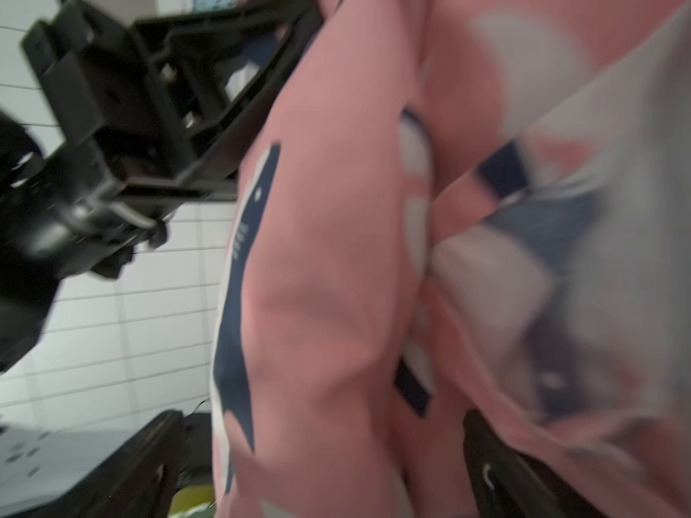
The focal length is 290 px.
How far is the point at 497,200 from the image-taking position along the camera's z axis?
84mm

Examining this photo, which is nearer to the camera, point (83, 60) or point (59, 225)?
point (83, 60)

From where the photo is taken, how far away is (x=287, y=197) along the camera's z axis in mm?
81

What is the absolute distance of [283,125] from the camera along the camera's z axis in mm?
84

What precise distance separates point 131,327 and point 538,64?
0.774m

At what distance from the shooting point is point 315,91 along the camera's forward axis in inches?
3.14

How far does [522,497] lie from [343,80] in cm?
10.5

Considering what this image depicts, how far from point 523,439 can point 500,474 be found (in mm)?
11

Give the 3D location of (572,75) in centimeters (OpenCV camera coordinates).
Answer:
(5.0, -3.8, 6.8)

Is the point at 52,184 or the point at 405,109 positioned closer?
the point at 405,109

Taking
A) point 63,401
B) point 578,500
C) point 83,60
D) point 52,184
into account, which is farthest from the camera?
point 63,401

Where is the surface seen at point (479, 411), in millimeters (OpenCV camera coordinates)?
(40, 43, 91)

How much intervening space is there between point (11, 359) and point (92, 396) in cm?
61.2

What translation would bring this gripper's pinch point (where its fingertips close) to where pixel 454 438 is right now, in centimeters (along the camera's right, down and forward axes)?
(4.2, 0.7, 0.7)

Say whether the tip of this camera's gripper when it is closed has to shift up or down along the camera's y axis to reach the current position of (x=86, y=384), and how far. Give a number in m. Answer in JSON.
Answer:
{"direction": "down", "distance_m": 0.202}

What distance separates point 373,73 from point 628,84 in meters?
0.052

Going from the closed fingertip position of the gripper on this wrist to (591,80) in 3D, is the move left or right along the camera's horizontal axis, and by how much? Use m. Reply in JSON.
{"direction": "right", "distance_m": 0.056}

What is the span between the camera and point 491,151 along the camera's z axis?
0.085 meters

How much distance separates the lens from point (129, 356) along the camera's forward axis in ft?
2.037

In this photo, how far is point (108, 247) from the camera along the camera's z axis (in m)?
0.144

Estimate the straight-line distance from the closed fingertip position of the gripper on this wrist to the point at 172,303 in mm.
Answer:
680

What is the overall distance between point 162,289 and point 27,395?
30.8cm

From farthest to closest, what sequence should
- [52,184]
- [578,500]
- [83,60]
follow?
[52,184] → [83,60] → [578,500]

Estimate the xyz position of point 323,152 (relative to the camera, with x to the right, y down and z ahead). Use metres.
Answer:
(-0.006, -0.027, 0.078)

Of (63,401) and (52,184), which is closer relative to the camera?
(52,184)

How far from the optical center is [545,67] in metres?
0.071

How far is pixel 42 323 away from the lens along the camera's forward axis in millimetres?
143
